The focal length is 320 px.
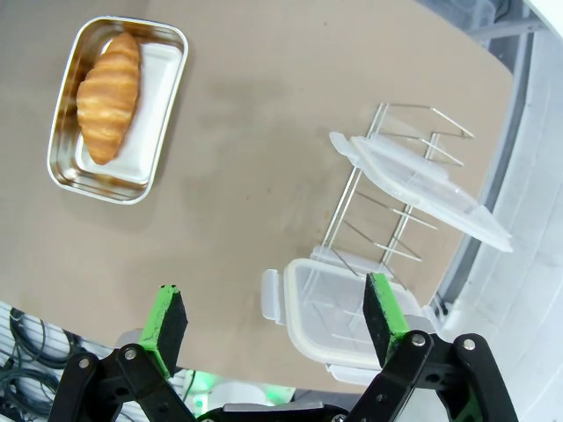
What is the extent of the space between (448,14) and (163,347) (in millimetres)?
1636

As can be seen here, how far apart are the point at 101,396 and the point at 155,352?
0.025m

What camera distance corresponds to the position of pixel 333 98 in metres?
0.355

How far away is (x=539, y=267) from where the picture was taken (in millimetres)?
1059

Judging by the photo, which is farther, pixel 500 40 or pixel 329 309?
pixel 500 40

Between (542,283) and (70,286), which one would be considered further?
(542,283)

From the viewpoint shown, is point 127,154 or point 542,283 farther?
point 542,283

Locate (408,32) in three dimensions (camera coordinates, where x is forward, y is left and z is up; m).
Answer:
(0.349, -0.161, 0.240)

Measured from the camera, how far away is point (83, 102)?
26.0 cm

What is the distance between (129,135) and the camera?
325 millimetres

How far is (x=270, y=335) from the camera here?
1.353 ft

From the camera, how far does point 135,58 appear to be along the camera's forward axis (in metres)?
0.277

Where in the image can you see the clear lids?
(421,189)

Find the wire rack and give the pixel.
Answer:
(388,229)

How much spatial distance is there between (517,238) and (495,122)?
1153 millimetres

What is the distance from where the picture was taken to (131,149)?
0.329 metres

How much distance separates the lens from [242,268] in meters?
0.384

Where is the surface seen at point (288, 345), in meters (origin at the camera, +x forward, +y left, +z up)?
(0.421, -0.005, -0.178)

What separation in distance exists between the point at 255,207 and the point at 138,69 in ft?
0.670
